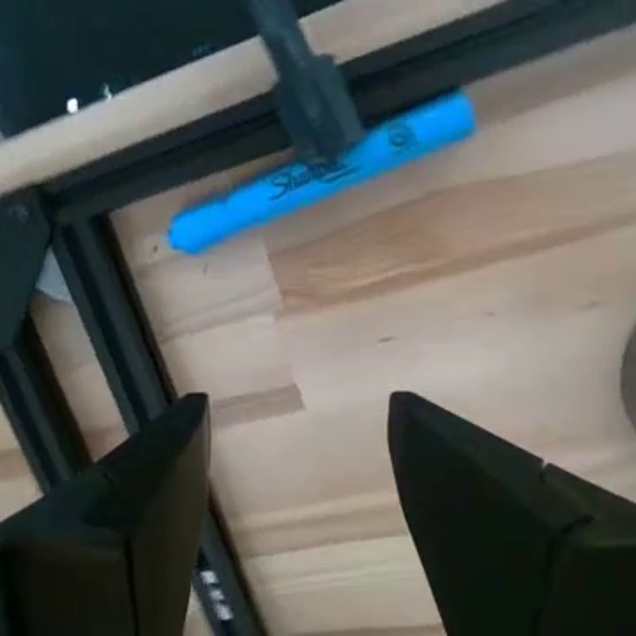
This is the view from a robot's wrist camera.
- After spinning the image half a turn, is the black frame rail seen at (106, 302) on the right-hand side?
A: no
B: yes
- B: yes
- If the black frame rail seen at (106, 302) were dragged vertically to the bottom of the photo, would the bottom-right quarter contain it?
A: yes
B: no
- B: no
